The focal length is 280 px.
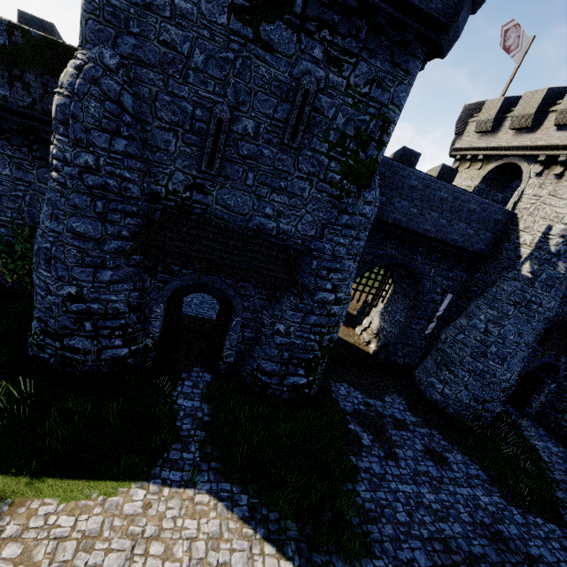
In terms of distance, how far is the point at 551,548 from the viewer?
10188 mm

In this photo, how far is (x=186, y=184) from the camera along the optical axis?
9547 mm

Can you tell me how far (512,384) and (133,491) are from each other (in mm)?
18282

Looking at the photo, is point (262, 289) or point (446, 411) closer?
point (262, 289)

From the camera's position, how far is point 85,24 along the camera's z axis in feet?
24.9

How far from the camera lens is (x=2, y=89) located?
977 centimetres

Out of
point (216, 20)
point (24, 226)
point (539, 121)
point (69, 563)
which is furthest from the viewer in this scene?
point (539, 121)

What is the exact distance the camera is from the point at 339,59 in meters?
8.80

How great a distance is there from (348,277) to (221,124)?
726 cm

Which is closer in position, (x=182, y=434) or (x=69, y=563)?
(x=69, y=563)

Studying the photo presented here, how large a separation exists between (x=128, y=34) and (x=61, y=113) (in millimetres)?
2871

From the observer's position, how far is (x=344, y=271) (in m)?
11.5

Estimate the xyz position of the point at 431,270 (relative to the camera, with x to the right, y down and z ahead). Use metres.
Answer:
(8.64, -0.75, 16.50)

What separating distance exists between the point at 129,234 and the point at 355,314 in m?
20.3

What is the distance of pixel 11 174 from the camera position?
1121cm

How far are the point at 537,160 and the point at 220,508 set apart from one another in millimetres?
21059

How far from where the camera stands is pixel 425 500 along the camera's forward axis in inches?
404

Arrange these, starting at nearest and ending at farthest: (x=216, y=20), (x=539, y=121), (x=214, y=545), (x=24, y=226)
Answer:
(x=214, y=545), (x=216, y=20), (x=24, y=226), (x=539, y=121)

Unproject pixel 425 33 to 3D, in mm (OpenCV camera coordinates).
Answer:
(4275, -7525, 8523)

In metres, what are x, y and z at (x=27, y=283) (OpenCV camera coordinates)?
(-11.59, -0.02, 12.86)

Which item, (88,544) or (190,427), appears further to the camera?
(190,427)

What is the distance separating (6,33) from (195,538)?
1610cm

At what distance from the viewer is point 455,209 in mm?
14617
